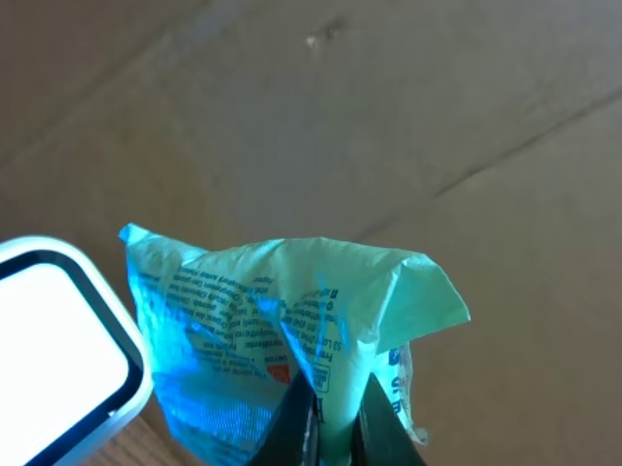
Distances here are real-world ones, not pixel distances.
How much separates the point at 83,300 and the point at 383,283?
158 millimetres

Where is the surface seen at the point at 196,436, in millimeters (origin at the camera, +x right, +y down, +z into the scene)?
(-31, 55, 123)

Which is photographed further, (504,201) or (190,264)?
(504,201)

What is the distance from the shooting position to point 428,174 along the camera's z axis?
0.745 feet

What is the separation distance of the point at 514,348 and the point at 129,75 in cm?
25.5

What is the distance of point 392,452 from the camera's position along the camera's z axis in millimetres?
61

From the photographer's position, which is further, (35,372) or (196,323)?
(35,372)

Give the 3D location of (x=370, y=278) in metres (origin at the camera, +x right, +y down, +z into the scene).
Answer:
(0.010, 0.008, 0.079)

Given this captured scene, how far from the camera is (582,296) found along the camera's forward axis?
0.766ft

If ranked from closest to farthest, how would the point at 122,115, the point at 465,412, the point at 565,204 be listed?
the point at 565,204
the point at 122,115
the point at 465,412

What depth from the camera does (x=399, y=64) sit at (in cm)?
21.3

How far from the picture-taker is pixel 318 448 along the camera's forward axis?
2.96 inches

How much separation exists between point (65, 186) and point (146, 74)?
0.081 metres

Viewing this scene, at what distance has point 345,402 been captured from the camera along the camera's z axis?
0.242ft

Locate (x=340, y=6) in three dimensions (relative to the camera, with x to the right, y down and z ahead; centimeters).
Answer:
(1.4, -10.6, 20.8)

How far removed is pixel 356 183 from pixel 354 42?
69 mm

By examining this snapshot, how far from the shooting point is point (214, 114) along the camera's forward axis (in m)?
0.234

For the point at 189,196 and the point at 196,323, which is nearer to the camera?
the point at 196,323

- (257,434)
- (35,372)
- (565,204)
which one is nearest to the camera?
(257,434)

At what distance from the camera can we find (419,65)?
0.212 metres

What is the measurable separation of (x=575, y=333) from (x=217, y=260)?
21.8 centimetres

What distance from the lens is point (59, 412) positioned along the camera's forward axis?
171 mm

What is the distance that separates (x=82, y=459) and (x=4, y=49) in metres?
0.208
